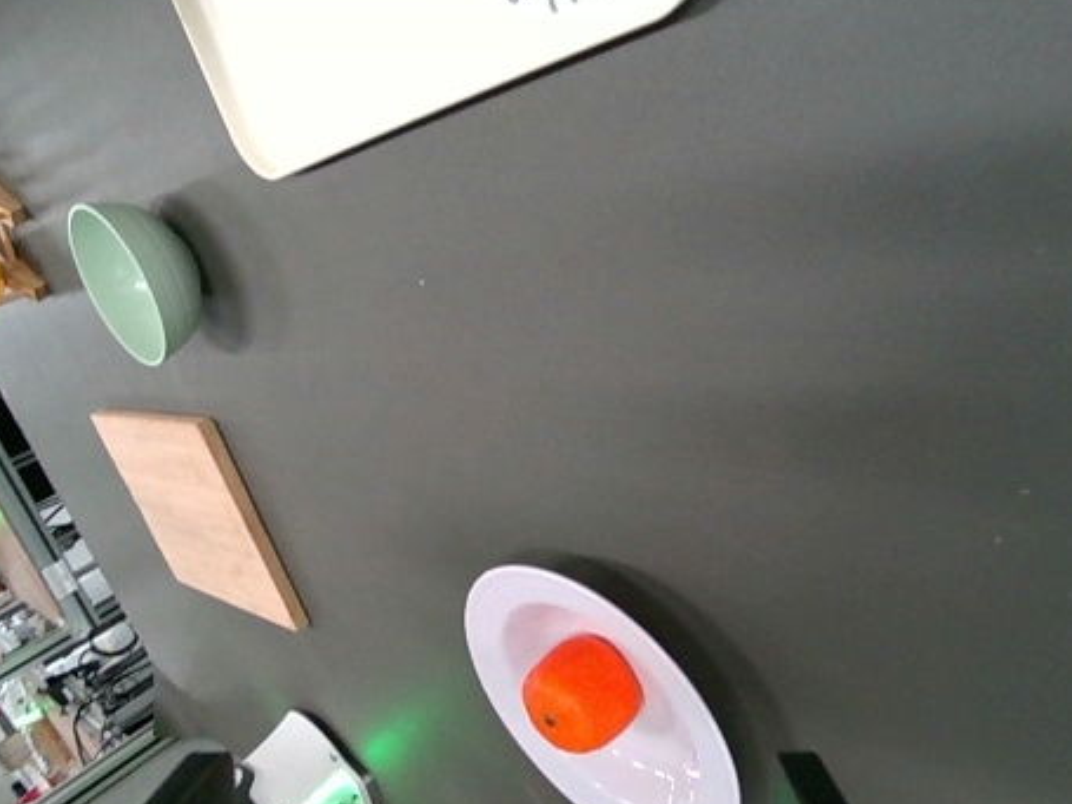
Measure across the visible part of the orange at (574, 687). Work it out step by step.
Physical size ≈ 6.3 cm
Edge pixels: (544, 657), (619, 732)
Size in pixels = √((619 - 544)² + (732 - 657)²) = 106 px
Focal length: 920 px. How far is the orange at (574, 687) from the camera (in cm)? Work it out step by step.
Distance from the camera = focal length × physical size / size in pixels = 920 × 6.3 / 106 = 54.7 cm
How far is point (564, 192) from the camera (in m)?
0.424
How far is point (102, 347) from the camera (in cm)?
99.0
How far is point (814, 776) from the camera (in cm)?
13.7
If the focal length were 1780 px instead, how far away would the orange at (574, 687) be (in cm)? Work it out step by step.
Distance from the camera = focal length × physical size / size in pixels = 1780 × 6.3 / 106 = 105.8 cm
